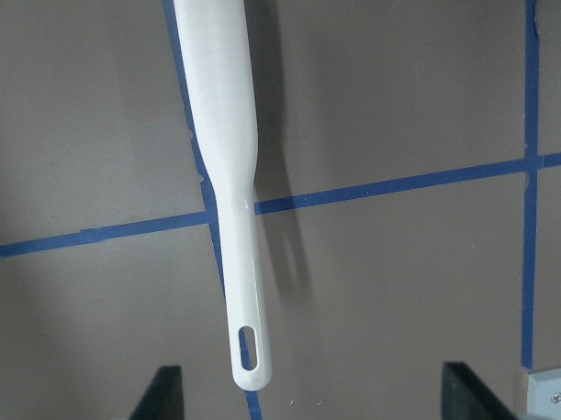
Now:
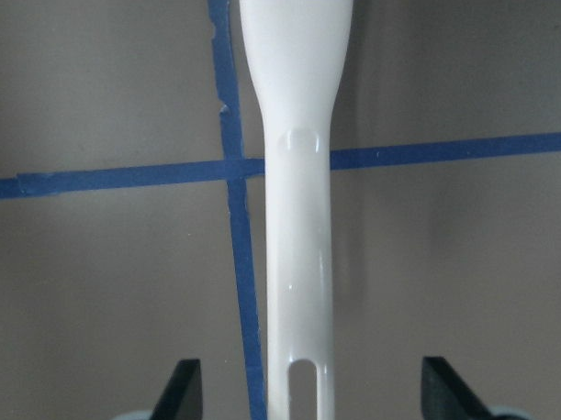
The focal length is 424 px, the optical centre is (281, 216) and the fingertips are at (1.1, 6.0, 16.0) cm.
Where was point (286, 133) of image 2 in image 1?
[227, 200]
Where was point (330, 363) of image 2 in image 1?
[264, 328]
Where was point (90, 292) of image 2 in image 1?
[128, 303]
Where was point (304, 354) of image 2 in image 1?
[246, 323]
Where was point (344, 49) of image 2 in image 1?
[255, 145]
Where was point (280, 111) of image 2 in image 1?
[223, 188]
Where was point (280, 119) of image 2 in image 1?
[224, 192]
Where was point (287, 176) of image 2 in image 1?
[230, 224]
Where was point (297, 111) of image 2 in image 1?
[231, 187]
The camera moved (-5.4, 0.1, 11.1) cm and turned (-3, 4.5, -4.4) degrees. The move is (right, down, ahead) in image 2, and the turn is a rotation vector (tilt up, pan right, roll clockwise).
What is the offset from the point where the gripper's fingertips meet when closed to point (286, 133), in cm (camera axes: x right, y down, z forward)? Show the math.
Same point in image 1: (227, 200)
Lens distortion: small
Corrected for the turn = (227, 200) rotated by (3, -4.5, 4.4) degrees = (195, 172)
Disparity in x = 195 - 286 = -91 px
Pixels from centre = 195 - 281 = -86 px
Depth = (focal length · move right - pixels from centre · move ahead) / disparity = (424 · (-5.4) - (-86) · 11.1) / (-91) = (-2289.6 - (-954.6)) / (-91) = -1335 / (-91) = 14.7 cm
Right of the camera = (x - centre x) · depth / focal length = (286 - 281) · 14.7 / 424 = 0.2 cm
Down from the camera = (y - centre y) · depth / focal length = (133 - 216) · 14.7 / 424 = -2.9 cm
From the fingertips = (right, down, depth) - fingertips = (0.2, -2.9, 14.7) - (1.1, 6.0, 16.0) = (-0.9, -8.9, -1.3) cm
Is that point where the fingertips would close? no
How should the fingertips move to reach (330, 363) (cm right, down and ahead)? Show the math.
Same point in image 1: (264, 328)
Lens distortion: small
Corrected for the turn = (264, 328) rotated by (3, -4.5, 4.4) degrees = (223, 302)
Disparity in x = 223 - 330 = -107 px
Pixels from centre = 223 - 281 = -58 px
Depth = (focal length · move right - pixels from centre · move ahead) / disparity = (424 · (-5.4) - (-58) · 11.1) / (-107) = (-2289.6 - (-643.8)) / (-107) = -1645.8 / (-107) = 15.4 cm
Right of the camera = (x - centre x) · depth / focal length = (330 - 281) · 15.4 / 424 = 1.8 cm
Down from the camera = (y - centre y) · depth / focal length = (363 - 216) · 15.4 / 424 = 5.3 cm
From the fingertips = (right, down, depth) - fingertips = (1.8, 5.3, 15.4) - (1.1, 6.0, 16.0) = (0.7, -0.7, -0.6) cm
Is that point where the fingertips would close? yes
